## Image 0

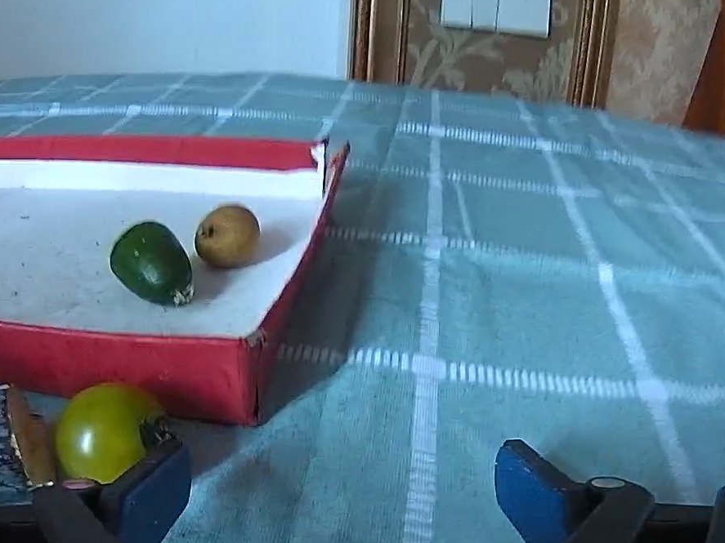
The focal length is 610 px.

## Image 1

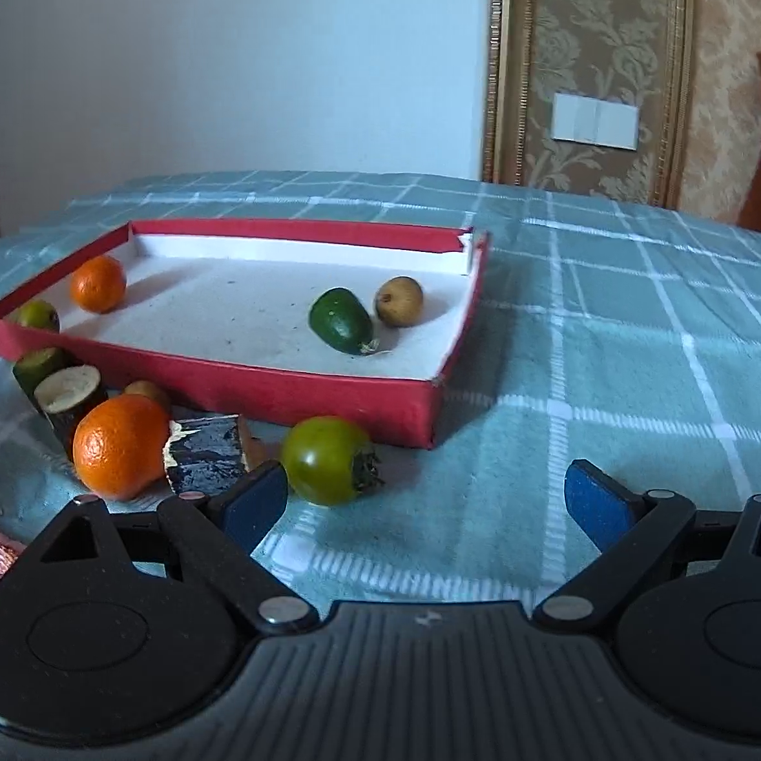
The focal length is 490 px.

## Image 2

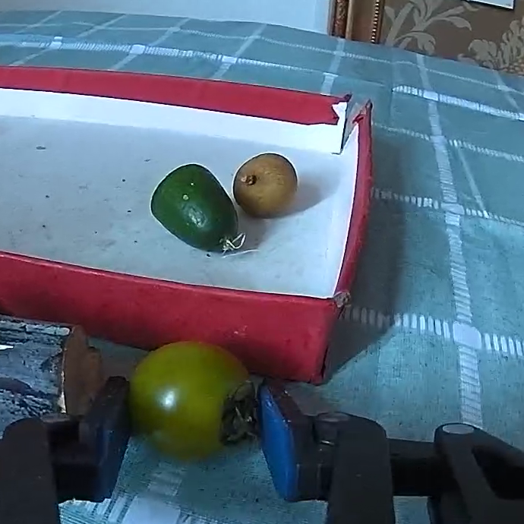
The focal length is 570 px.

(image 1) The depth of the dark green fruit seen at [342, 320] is 24.9 cm.
